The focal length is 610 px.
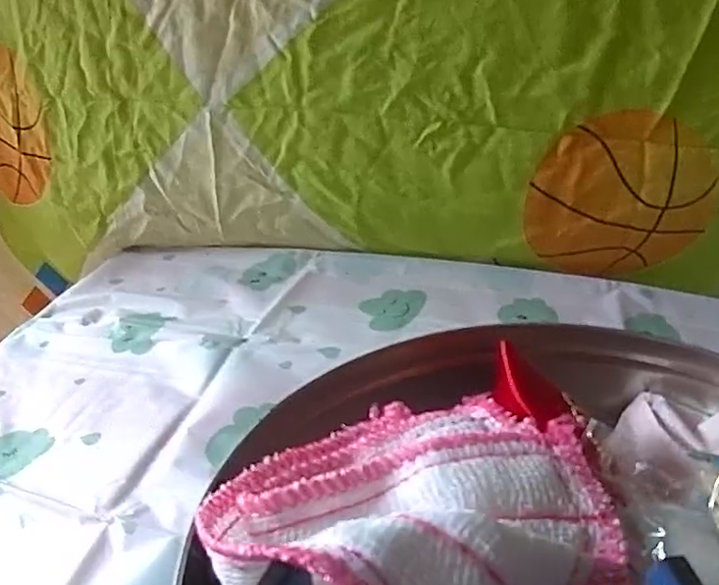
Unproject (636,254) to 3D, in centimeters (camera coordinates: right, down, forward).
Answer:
(21.6, -3.6, 44.1)

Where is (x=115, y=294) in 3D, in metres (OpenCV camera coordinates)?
(-0.205, -0.006, 0.475)

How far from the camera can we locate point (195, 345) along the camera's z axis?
0.391 m

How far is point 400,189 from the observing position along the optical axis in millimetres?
456

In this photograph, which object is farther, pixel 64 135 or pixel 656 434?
pixel 64 135

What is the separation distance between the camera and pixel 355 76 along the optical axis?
0.419 m

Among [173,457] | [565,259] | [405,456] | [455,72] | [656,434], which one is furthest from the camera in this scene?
[565,259]

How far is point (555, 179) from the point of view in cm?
41.9

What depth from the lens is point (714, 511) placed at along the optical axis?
14.7cm

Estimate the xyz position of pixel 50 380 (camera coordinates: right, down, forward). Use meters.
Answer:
(-0.209, 0.047, 0.362)

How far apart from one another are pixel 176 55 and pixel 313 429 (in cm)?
34.7

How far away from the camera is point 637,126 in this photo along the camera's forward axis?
38.4 centimetres

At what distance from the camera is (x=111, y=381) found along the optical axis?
358 millimetres

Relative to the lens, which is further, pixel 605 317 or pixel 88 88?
pixel 88 88

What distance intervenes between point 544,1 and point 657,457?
30.3 cm

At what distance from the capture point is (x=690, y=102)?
1.194 feet

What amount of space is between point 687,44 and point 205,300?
0.393 m

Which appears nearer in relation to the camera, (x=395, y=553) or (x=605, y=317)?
(x=395, y=553)

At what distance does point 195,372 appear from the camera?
0.361 m

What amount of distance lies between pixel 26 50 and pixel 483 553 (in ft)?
1.829

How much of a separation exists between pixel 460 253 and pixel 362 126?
0.426ft

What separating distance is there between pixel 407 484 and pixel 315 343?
23.7 centimetres

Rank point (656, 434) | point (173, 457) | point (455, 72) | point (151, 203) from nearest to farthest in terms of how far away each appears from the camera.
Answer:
point (656, 434) < point (173, 457) < point (455, 72) < point (151, 203)
